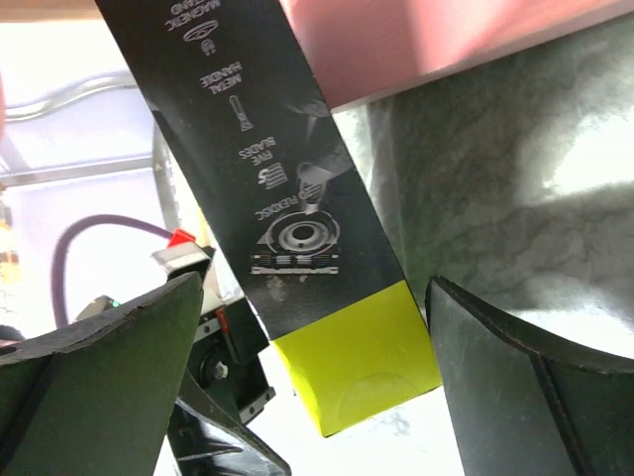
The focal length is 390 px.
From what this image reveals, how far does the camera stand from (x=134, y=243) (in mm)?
829

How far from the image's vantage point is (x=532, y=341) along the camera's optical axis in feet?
0.275

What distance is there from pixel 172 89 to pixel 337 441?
1.198ft

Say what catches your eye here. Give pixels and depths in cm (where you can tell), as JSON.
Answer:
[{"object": "pink bottom board", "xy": [426, 41]}, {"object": "box", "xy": [298, 228], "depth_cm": 13.5}]

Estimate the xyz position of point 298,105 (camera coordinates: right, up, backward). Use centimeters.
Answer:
(-0.9, 4.4, -13.1)

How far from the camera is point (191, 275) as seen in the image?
0.141 m

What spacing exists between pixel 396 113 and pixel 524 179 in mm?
79

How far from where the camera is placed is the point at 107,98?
636 millimetres

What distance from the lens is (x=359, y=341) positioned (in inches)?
5.48

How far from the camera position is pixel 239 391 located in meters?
0.331

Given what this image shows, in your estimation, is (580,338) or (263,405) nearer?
(580,338)

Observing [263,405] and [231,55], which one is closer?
[231,55]

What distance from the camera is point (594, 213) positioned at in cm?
12.2

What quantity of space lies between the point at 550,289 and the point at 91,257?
864 mm

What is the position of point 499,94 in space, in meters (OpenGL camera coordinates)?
(0.065, 0.052, -0.143)

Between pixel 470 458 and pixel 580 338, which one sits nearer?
pixel 470 458

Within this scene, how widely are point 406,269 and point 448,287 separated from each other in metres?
0.091

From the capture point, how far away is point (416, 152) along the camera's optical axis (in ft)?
0.627
